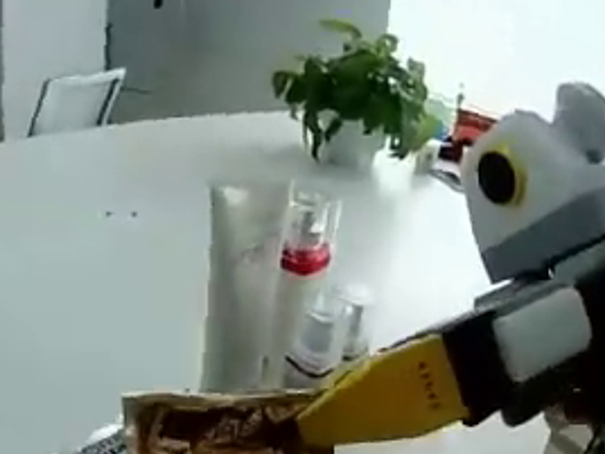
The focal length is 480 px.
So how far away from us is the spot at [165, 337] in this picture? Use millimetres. ~415 mm
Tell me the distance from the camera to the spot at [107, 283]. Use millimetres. ~481 mm
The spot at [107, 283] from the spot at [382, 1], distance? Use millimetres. ~2470 mm
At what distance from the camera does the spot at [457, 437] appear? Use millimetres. ~368 mm
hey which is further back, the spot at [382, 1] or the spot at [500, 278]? The spot at [382, 1]
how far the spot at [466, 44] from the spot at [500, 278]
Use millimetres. ~2472 mm
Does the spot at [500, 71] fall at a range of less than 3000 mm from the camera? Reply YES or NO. YES
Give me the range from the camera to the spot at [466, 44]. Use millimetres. ~2318 mm
